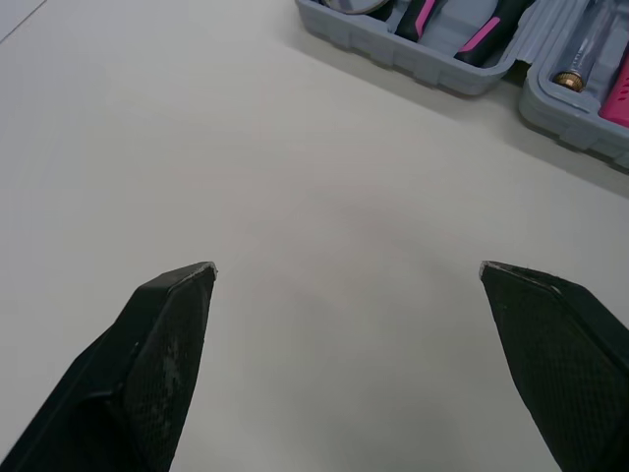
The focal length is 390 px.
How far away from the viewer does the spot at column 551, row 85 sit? 17.4 cm
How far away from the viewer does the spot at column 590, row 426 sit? 6.2 cm
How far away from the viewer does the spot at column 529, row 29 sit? 18.6 cm
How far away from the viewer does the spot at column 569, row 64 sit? 18.5 cm
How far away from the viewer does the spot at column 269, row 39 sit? 21.3 cm
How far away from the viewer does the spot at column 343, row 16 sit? 20.0 cm
